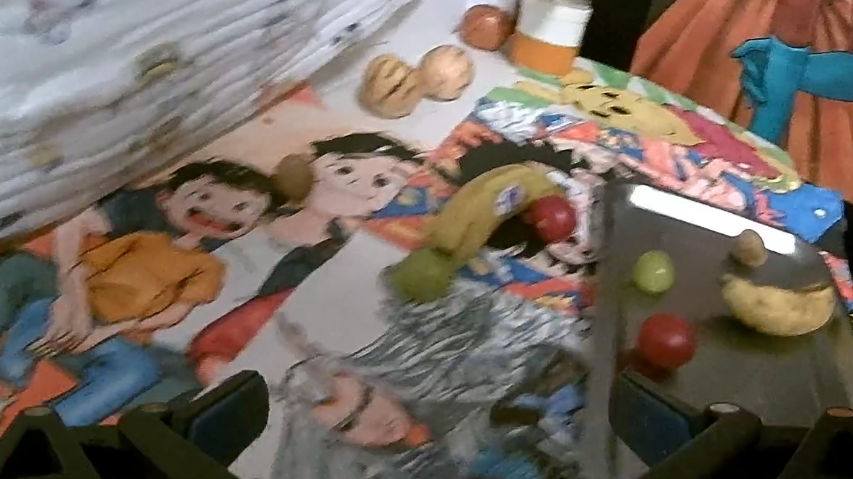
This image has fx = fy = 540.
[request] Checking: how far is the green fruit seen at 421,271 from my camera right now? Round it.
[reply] 26 cm.
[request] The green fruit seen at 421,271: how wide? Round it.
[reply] 3 cm.
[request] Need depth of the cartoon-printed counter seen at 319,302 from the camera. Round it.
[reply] 25 cm.
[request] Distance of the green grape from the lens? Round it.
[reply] 30 cm.
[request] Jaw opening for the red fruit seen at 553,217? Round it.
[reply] 3 cm.
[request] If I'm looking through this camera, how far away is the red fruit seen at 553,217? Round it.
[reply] 32 cm.
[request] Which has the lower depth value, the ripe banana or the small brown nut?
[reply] The ripe banana.
